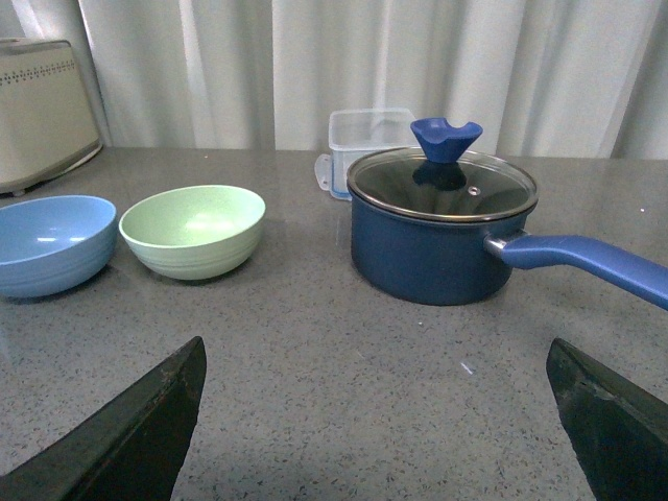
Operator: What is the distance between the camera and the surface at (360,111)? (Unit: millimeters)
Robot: 722
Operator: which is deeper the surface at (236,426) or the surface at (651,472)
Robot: surface at (236,426)
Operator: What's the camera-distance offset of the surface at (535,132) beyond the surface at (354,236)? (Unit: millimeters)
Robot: 338
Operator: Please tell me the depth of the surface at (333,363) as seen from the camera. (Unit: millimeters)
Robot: 308
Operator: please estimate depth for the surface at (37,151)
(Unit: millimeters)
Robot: 589
